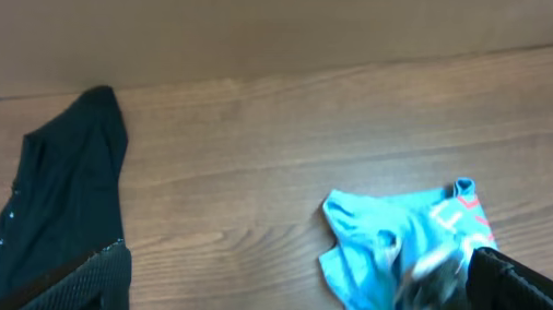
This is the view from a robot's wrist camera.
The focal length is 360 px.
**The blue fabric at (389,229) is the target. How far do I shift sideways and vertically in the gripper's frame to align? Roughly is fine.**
Right by 12 cm; down by 25 cm

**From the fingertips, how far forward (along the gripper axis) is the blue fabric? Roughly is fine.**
29 cm

